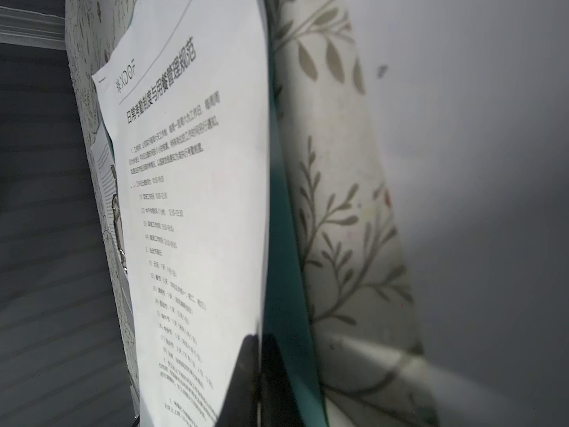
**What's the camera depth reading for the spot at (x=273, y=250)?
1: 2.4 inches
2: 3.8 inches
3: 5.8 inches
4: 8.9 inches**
2: 3.8 inches

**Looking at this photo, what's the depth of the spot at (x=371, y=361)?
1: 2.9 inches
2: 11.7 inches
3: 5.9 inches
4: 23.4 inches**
1: 2.9 inches

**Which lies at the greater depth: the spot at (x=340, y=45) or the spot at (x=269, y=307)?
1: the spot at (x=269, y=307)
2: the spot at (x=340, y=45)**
1: the spot at (x=269, y=307)

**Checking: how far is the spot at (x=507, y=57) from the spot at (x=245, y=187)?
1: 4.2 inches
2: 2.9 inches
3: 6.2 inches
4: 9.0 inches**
2: 2.9 inches

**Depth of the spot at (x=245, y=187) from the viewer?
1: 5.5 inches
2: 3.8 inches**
2: 3.8 inches

